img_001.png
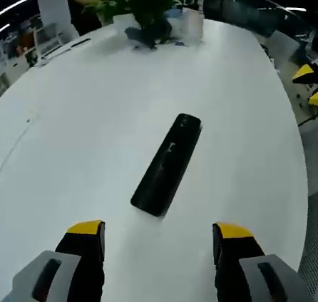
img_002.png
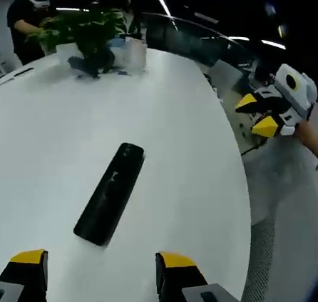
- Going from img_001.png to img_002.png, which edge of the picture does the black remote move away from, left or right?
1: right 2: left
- 1
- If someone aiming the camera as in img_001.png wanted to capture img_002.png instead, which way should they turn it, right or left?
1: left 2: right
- 2
